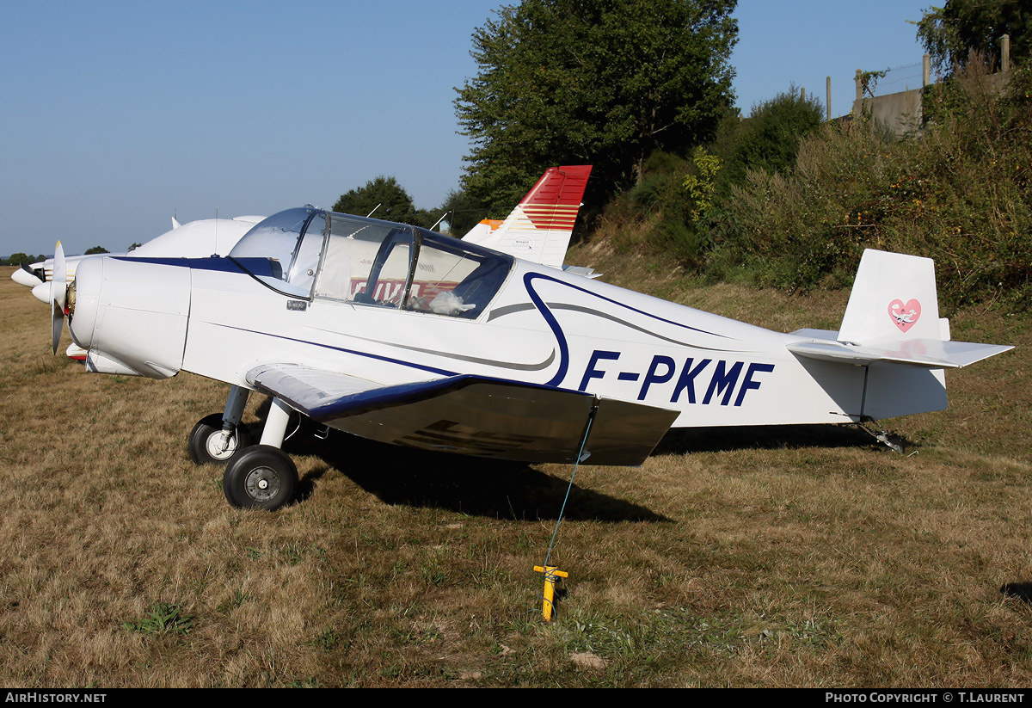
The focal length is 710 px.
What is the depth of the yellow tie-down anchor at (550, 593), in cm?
354.3
